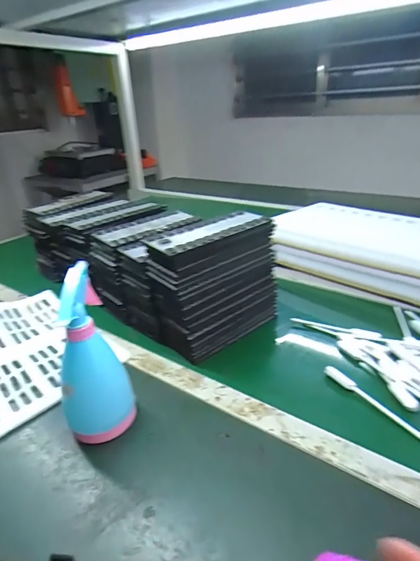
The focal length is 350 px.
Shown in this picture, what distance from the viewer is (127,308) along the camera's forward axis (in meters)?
0.628

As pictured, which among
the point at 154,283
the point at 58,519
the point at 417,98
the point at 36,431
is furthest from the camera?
the point at 417,98

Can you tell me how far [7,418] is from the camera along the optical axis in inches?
18.11

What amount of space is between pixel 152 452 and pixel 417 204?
4.571 feet

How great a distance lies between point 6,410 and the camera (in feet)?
1.559

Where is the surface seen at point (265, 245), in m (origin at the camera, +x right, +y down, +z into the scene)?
(0.093, -0.058, 0.581)

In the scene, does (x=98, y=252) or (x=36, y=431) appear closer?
(x=36, y=431)

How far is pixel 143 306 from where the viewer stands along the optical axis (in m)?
0.587

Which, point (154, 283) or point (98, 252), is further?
point (98, 252)

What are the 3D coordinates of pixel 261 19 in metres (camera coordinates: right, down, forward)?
(0.208, -1.046, 1.400)

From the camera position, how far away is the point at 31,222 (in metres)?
0.772

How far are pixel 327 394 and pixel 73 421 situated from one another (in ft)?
1.093

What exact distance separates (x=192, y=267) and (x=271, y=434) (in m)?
0.237

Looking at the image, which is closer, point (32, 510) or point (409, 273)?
point (32, 510)

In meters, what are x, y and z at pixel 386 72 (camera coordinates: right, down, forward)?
(0.965, -1.140, 1.912)

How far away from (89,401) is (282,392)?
0.264m

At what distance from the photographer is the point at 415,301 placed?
647 millimetres

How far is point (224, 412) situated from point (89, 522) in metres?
0.188

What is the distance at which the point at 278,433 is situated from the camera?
16.56 inches

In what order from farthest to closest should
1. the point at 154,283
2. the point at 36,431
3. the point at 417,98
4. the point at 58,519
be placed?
the point at 417,98, the point at 154,283, the point at 36,431, the point at 58,519

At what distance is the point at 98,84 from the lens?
2125 mm

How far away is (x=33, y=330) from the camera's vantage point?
2.062 feet

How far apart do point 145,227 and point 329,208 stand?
546mm
